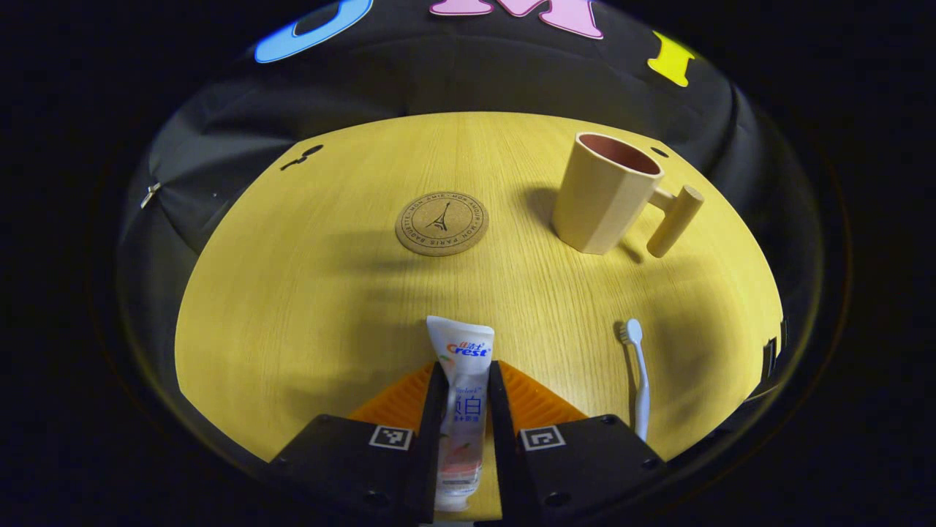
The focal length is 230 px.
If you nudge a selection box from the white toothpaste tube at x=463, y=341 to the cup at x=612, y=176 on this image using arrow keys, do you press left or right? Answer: Right.
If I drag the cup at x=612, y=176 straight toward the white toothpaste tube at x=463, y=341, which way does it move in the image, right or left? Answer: Left.
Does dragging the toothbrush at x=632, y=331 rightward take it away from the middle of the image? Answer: Yes.
